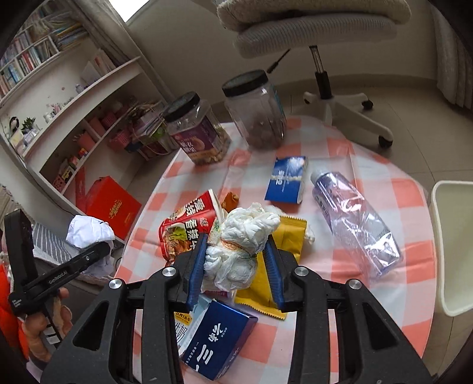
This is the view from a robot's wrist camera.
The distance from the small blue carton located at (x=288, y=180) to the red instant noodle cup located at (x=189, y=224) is 0.171 meters.
